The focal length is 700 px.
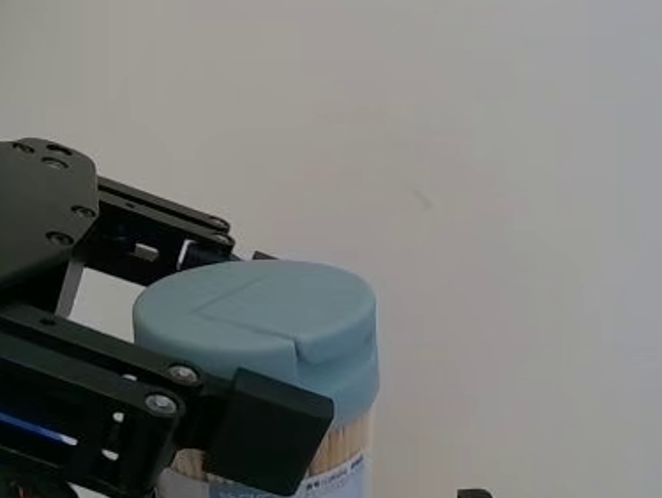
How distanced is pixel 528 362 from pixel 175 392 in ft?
1.236

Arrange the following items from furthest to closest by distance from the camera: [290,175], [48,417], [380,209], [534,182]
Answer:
[290,175] > [380,209] > [534,182] > [48,417]

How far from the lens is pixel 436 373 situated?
0.491m

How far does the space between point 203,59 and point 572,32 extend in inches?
12.21

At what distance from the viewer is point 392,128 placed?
535mm

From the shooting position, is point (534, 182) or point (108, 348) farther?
point (534, 182)

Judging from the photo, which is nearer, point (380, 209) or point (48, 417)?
point (48, 417)

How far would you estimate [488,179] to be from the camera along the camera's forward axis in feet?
1.628

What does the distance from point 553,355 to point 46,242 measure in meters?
0.384

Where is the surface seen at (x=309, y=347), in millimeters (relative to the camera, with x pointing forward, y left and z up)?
(125, 4, -18)

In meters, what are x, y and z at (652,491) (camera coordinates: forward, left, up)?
(0.419, -0.195, -0.148)

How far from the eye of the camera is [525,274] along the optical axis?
0.474 m

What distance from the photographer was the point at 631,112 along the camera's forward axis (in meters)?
0.462

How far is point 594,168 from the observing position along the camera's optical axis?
466mm

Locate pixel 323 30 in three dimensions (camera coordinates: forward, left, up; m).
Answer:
(0.576, 0.006, 0.175)

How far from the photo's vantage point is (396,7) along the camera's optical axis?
54.9 centimetres

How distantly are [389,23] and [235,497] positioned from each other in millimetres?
475

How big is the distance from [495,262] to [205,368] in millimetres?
389

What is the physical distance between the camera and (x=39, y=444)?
119mm

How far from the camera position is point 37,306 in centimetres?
14.0

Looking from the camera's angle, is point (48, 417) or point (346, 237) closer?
point (48, 417)

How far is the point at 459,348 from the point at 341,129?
19.4 centimetres

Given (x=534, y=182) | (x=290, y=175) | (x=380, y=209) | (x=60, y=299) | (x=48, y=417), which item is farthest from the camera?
(x=290, y=175)
